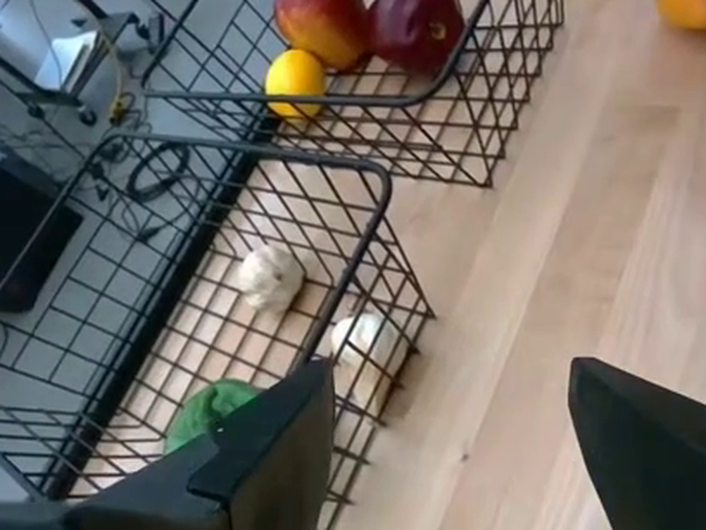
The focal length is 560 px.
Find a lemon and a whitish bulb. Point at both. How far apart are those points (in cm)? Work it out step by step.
Lemon: at (296, 73), depth ≈ 48.3 cm
Whitish bulb: at (273, 273), depth ≈ 40.3 cm
Difference in the image plane ≈ 17.6 cm
Depth difference = 48.3 - 40.3 = 8.0 cm
Total distance = √(difference in the image plane² + depth difference²) = √(17.6² + 8.0²) = 19.3 cm
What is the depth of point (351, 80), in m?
0.51
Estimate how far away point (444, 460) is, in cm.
32.5
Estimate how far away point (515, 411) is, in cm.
31.9
